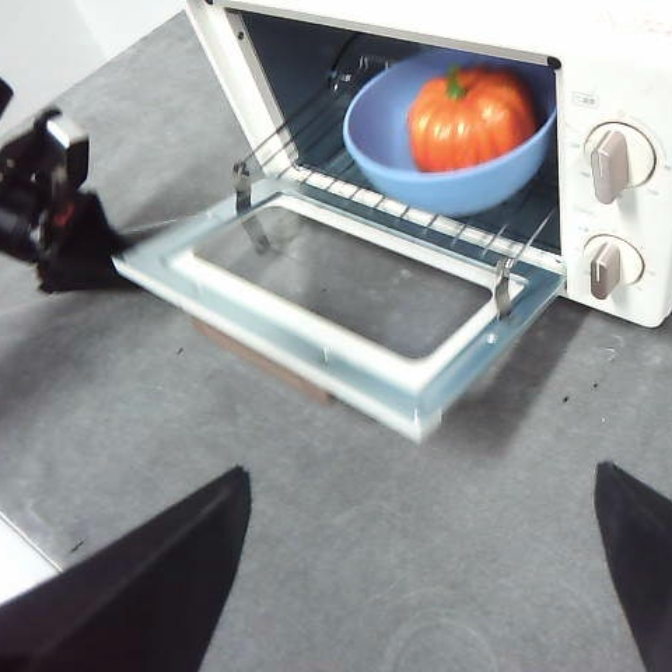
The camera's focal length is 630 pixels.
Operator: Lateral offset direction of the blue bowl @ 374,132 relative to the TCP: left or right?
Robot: left
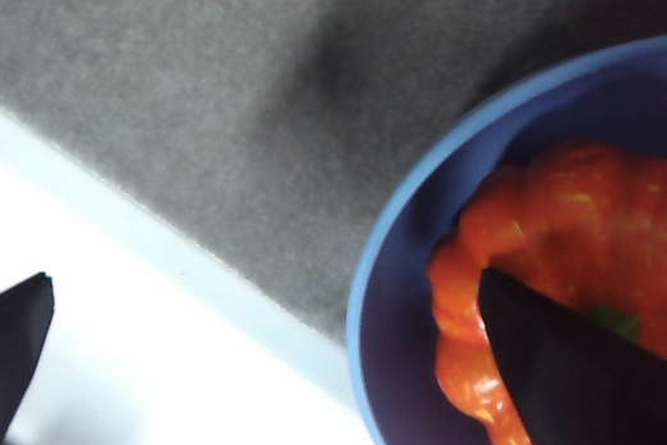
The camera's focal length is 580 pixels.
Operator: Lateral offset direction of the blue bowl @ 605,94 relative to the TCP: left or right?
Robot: right
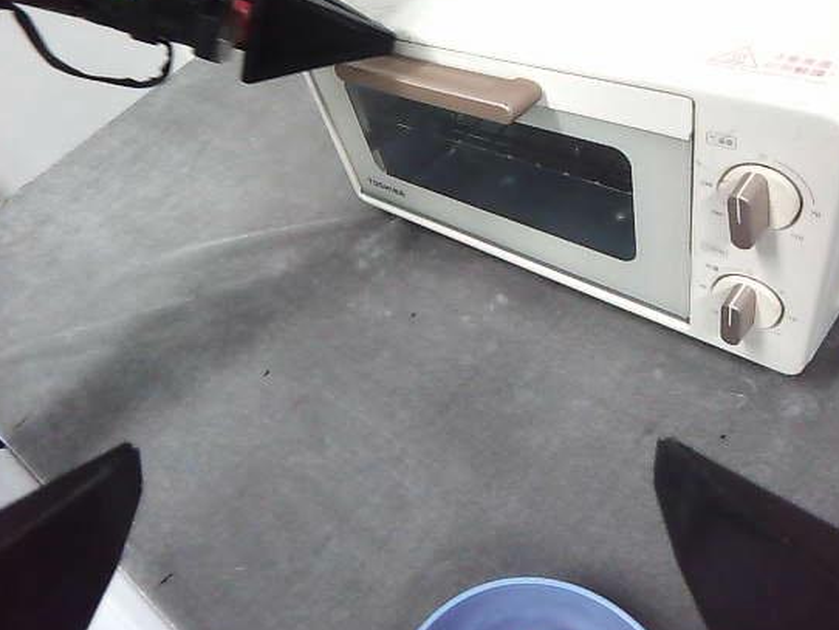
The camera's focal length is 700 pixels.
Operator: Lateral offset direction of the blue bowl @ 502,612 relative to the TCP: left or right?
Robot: right
